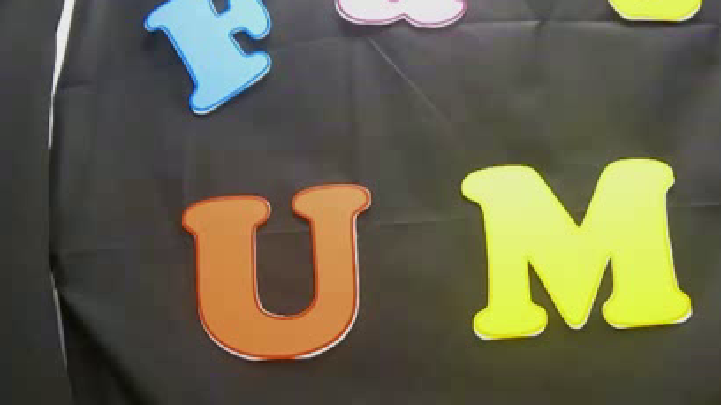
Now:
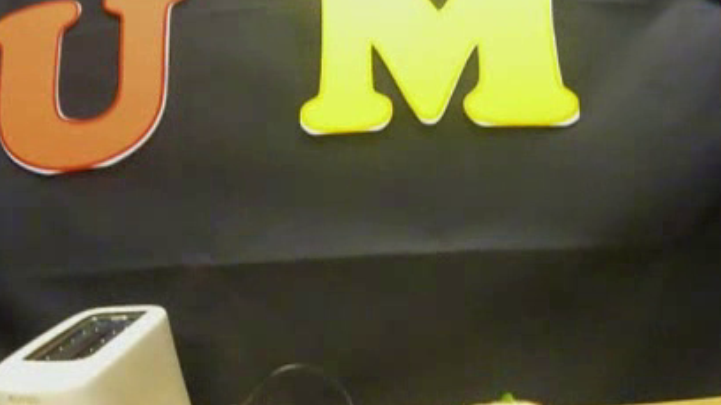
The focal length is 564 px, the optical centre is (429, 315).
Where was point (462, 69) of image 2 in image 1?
[600, 280]
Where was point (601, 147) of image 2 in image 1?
[709, 336]
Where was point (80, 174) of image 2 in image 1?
[282, 362]
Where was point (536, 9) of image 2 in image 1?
[654, 220]
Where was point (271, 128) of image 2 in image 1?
[448, 332]
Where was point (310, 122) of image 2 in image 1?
[481, 330]
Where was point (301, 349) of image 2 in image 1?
out of view
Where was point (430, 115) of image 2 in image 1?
[576, 322]
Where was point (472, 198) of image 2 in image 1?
[612, 384]
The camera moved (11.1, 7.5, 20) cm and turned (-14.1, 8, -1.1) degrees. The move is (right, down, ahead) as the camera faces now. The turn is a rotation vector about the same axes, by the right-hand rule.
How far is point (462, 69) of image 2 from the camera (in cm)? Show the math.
In image 1: (600, 280)
Lens distortion: too large to triangulate
Estimated depth ≈ 64.7 cm
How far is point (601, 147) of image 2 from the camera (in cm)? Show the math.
In image 1: (709, 336)
Lens distortion: too large to triangulate
Estimated depth ≈ 66.1 cm
